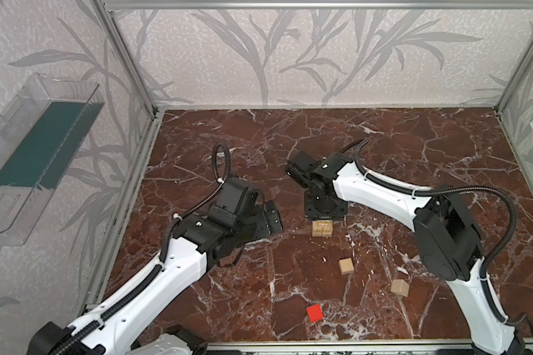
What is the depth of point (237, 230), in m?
0.66
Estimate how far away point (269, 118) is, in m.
1.22
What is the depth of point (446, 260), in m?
0.54
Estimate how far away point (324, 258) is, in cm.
91.1
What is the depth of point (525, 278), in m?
0.88
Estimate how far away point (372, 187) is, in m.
0.63
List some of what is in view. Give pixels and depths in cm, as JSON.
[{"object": "small wood cube", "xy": [400, 286], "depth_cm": 85.0}, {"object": "red cube block", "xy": [315, 313], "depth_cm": 81.9}]
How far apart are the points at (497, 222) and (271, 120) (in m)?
0.73
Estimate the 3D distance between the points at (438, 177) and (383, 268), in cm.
33.2
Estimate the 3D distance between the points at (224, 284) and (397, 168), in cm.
57.5
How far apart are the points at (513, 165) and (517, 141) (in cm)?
14.9
